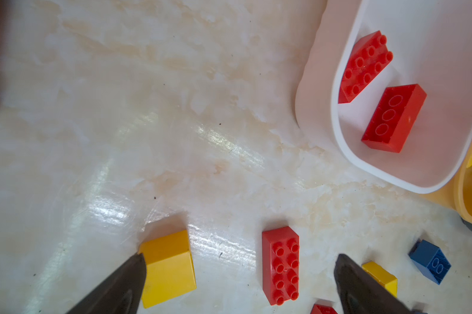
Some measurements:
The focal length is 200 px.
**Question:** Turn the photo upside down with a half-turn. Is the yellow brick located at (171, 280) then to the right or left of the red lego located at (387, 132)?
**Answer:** right

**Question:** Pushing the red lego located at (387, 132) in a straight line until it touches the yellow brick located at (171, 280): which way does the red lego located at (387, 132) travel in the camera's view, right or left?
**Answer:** left

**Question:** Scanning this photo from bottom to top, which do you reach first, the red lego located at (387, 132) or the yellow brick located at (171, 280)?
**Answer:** the yellow brick

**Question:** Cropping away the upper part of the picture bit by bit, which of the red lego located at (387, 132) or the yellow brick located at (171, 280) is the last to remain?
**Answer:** the yellow brick

